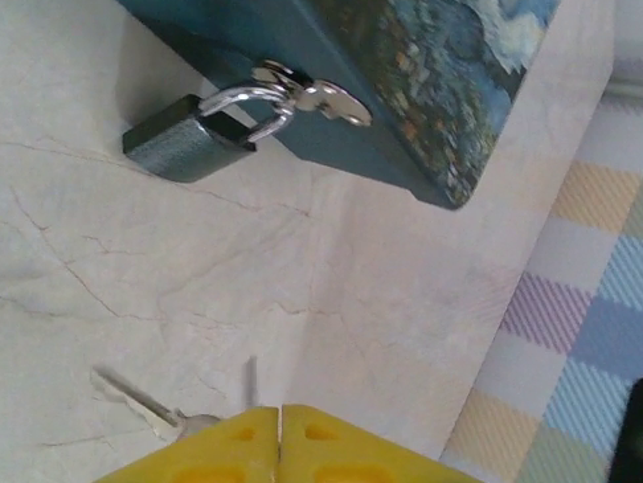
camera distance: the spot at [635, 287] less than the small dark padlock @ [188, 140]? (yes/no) no
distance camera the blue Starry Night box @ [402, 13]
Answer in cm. Its depth is about 12.4 centimetres.
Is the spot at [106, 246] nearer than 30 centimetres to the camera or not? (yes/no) yes
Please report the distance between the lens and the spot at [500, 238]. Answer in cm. That's 54.1 centimetres.
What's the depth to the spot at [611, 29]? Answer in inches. About 25.3 inches.
